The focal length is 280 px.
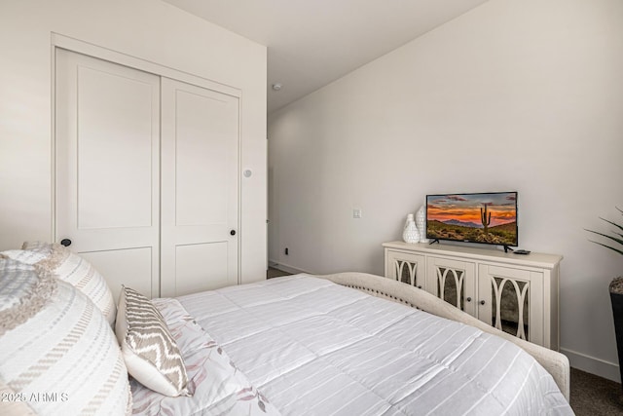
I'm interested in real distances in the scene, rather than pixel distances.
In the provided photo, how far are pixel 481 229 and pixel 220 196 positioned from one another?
7.44 feet

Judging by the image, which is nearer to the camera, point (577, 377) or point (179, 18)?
point (577, 377)

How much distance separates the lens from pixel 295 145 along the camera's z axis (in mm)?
4457

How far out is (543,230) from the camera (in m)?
2.09

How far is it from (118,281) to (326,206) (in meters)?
2.52

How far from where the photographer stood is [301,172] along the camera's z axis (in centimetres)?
434

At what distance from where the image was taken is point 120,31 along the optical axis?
6.90ft

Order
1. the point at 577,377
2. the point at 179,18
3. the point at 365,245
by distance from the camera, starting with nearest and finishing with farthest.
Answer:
the point at 577,377 < the point at 179,18 < the point at 365,245

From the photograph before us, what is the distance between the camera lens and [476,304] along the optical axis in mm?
2029

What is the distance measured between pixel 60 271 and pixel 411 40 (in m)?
3.29

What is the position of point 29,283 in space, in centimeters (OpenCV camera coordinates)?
(-61, 17, 61)

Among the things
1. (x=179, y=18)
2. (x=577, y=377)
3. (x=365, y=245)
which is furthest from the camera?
(x=365, y=245)

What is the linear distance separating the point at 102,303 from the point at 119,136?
1.55 meters

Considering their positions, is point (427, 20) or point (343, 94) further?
point (343, 94)

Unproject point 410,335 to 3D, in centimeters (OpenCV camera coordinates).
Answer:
(41, 52, 116)

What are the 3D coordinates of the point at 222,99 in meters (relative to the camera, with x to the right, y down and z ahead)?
(-0.84, -1.02, 2.65)

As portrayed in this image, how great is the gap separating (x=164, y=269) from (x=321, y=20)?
8.45 feet

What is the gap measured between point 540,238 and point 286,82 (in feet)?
10.7

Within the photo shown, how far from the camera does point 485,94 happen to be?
93.4 inches

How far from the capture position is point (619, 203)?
5.94ft

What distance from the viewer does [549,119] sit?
6.75ft

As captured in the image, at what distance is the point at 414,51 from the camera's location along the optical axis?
2.86m

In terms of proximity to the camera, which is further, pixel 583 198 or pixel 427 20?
pixel 427 20
